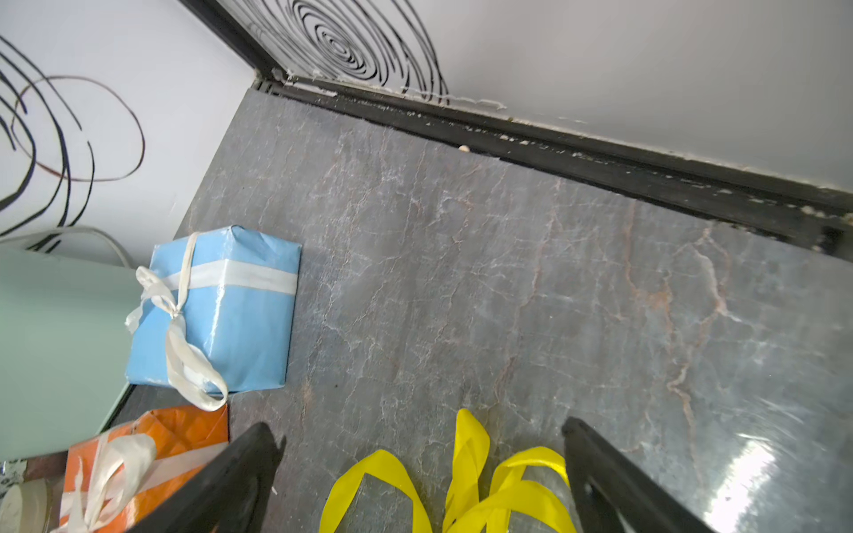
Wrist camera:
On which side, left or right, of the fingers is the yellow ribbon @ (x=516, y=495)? Right.
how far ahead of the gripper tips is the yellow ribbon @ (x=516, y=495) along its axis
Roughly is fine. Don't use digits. Four centimetres.
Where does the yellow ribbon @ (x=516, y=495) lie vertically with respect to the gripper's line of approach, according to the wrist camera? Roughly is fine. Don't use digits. Ten centimetres down.
